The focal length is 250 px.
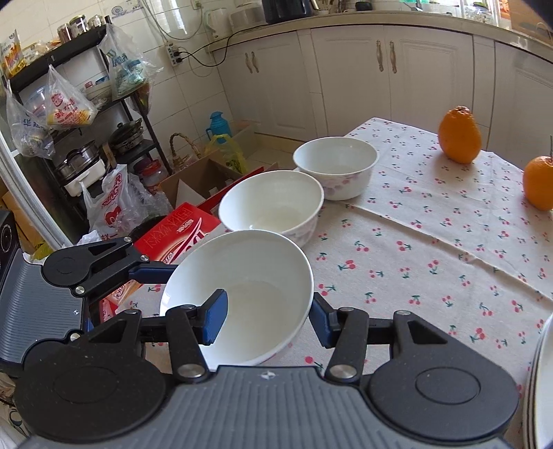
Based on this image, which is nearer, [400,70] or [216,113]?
[400,70]

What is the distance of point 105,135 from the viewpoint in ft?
4.08

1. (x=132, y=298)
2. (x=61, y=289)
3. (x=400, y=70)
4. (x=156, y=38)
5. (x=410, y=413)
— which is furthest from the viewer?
(x=156, y=38)

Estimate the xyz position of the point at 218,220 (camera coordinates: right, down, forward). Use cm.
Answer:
(-11.0, -3.6, 57.6)

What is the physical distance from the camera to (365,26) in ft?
2.40

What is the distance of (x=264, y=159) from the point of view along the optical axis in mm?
1663

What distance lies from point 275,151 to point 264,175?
4.842 ft

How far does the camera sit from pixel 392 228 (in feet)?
0.89

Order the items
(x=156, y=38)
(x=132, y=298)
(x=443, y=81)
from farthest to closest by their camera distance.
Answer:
(x=156, y=38), (x=443, y=81), (x=132, y=298)

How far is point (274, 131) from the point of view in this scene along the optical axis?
1.62m

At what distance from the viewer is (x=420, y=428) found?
0.03 m

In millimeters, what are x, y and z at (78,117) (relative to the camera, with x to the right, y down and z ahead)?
(-811, -514, 798)

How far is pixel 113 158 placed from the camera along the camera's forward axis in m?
1.11

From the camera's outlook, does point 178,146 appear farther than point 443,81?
Yes

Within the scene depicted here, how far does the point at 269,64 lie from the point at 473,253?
4.761 ft

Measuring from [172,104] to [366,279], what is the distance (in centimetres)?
169.5

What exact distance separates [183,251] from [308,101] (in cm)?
112.6

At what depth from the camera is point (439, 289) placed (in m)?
0.20

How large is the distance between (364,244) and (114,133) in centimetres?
147.1

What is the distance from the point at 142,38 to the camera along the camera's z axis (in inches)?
43.18

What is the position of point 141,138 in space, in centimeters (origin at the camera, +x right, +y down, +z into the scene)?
(-71.7, -56.4, 127.4)

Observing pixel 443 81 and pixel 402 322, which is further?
pixel 443 81

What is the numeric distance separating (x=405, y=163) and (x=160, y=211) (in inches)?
39.48
